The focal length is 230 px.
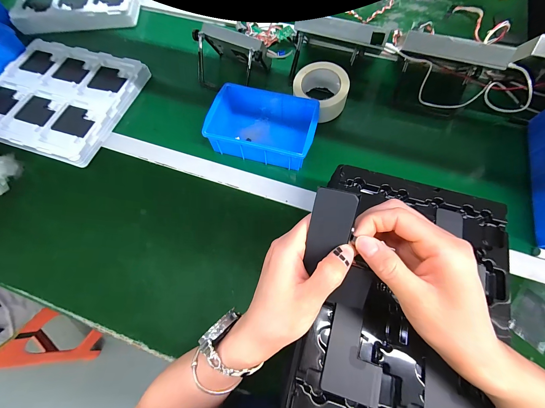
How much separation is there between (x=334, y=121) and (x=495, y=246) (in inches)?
14.18

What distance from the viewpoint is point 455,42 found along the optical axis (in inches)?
17.33

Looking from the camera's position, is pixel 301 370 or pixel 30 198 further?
pixel 30 198

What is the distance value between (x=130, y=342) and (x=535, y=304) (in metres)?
0.632

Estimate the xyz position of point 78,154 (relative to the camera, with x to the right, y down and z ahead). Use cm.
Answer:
(-38.9, -10.0, 47.1)

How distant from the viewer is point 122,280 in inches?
16.08

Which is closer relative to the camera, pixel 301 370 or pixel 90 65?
pixel 301 370

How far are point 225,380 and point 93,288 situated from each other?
30.4cm

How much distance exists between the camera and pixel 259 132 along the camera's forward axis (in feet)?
1.652

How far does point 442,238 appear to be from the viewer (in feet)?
0.526

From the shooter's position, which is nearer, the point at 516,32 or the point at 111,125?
the point at 111,125

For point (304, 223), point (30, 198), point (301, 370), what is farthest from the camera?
point (30, 198)

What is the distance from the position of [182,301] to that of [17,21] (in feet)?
2.844

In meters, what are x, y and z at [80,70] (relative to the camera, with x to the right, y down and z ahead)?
(-0.456, -0.319, 0.559)

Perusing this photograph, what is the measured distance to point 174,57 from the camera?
1.952 ft

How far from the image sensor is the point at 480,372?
0.162m

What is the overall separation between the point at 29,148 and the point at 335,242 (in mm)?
629

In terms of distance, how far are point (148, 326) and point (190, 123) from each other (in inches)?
16.11

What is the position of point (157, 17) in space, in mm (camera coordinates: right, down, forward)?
(-329, -533, 671)

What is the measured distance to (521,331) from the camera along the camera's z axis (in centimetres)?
35.4

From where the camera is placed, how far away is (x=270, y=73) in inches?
22.36

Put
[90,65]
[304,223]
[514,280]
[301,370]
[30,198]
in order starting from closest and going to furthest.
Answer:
[304,223], [301,370], [514,280], [30,198], [90,65]

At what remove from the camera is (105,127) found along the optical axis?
1.651 feet
